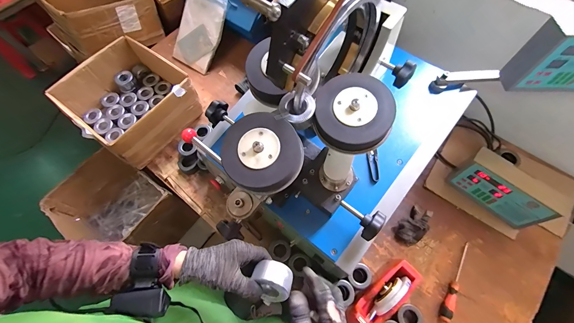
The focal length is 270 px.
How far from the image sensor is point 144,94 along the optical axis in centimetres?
96.7

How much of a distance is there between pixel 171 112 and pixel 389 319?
83.6cm

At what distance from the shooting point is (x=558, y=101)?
713mm

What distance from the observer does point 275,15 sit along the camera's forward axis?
241mm

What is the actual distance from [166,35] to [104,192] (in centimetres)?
68.6

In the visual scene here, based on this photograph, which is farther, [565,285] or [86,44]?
[565,285]

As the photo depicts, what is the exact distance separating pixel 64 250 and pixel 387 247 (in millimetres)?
722

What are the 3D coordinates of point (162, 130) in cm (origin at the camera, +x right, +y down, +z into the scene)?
(-39.0, -9.6, 83.8)

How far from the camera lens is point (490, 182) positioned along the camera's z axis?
0.721 m

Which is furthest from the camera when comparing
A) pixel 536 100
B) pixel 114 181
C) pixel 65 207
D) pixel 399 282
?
pixel 114 181

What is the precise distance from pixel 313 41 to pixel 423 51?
65.2 centimetres

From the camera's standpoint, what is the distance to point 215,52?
1.026 metres

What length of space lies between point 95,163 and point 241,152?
776 mm

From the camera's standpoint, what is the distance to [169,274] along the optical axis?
0.366 metres

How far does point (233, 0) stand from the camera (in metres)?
0.970

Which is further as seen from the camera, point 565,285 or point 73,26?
point 565,285

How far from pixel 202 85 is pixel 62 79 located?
420 millimetres

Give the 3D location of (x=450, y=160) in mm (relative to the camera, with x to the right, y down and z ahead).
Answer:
(533, -4, 872)

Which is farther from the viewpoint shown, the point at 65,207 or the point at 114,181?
the point at 114,181

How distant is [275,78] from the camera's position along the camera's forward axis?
0.422 m

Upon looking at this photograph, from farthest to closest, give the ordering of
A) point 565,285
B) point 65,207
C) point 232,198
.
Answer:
point 565,285 > point 65,207 > point 232,198

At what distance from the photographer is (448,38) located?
79.0 centimetres

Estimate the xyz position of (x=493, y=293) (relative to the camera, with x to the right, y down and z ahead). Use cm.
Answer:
(54.2, 34.7, 70.1)
